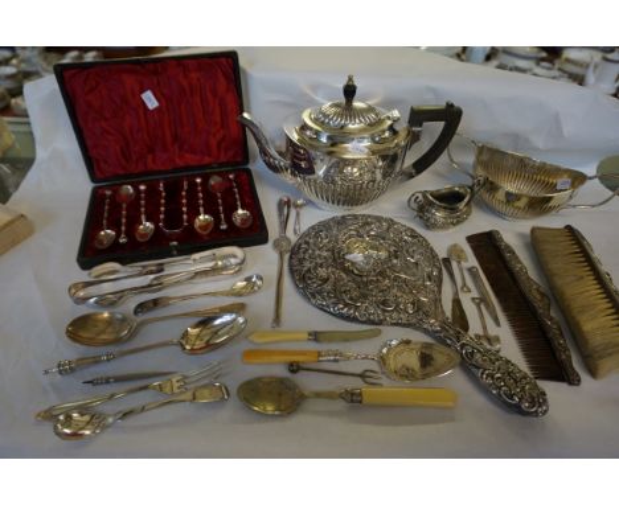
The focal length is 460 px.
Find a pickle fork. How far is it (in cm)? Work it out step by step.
Position in the image: (155, 386)
Edge pixels: (36, 415), (221, 370)
Span in pixels = √((221 − 36)² + (415 − 370)²) = 190 px
True span ≈ 16.6 cm
Distance = focal length × true span / span in pixels = 460 × 16.6 / 190 = 40.2 cm
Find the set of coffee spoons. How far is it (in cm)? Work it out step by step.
Position in the image: (150, 226)
Edge pixels: (102, 221), (241, 201)
Span in pixels = √((241 − 102)² + (221 − 201)²) = 140 px
True span ≈ 17.0 cm
Distance = focal length × true span / span in pixels = 460 × 17.0 / 140 = 55.9 cm
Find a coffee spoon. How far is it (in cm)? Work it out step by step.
Position in the image: (187, 341)
Edge pixels: (44, 373), (245, 325)
Span in pixels = √((245 − 44)² + (373 − 325)²) = 207 px
True span ≈ 19.6 cm
Distance = focal length × true span / span in pixels = 460 × 19.6 / 207 = 43.6 cm
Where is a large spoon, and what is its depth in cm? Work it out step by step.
Position in the image: (292, 395)
Edge pixels: (237, 393), (454, 398)
Span in pixels = √((454 − 237)² + (398 − 393)²) = 217 px
True span ≈ 18.4 cm
Distance = focal length × true span / span in pixels = 460 × 18.4 / 217 = 39.0 cm
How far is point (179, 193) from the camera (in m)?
0.598
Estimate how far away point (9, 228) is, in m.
0.509
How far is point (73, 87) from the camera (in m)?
0.565
